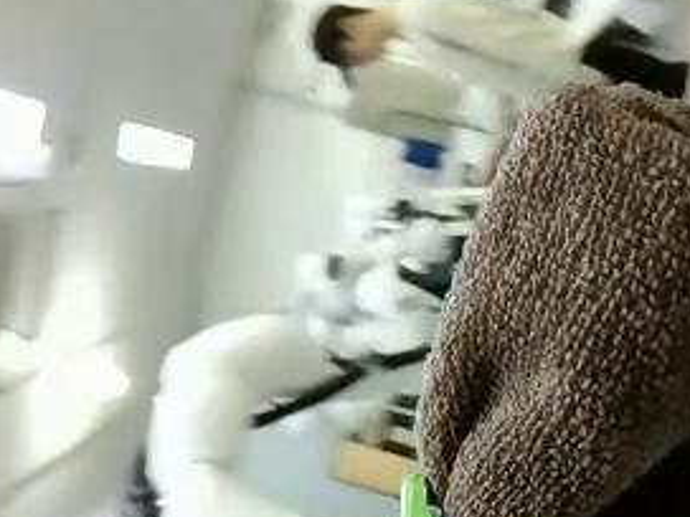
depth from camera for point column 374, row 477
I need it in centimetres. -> 335.1 cm
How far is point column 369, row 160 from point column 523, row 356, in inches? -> 244.7 in
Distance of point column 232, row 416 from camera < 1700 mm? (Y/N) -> Y
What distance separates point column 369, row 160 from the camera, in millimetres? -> 6293 mm
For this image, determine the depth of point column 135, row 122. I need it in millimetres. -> 4386 mm
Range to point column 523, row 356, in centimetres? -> 11.5 cm
